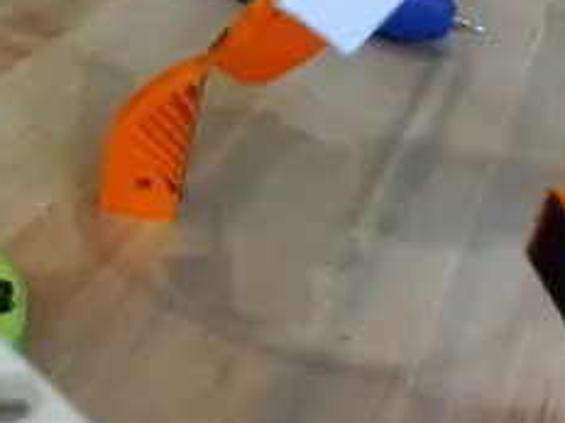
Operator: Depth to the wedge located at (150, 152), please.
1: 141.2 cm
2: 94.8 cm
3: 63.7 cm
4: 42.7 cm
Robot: 4
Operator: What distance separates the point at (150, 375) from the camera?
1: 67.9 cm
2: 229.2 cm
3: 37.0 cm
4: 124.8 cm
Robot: 3
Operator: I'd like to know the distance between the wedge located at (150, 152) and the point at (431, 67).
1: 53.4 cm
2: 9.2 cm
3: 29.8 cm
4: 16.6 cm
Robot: 3
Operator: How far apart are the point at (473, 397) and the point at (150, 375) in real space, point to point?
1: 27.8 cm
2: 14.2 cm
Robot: 2
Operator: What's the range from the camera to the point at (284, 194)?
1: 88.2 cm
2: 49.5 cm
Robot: 2
